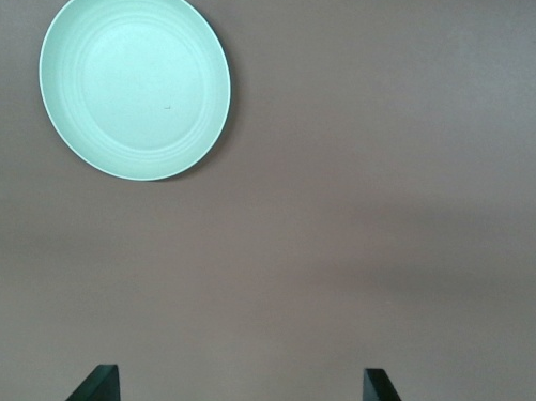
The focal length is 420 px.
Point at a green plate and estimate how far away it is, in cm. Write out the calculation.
Position in the image: (135, 83)
Opposite edges: (62, 8), (206, 152)
Apparent size = sqrt((206 - 62)**2 + (152 - 8)**2) = 204 px
True size ~ 22.7 cm
Depth = focal length * true size / apparent size = 420 * 22.7 / 204 = 46.7 cm
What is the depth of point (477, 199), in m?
0.55
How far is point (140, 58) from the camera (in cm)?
50.1
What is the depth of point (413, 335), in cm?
60.3
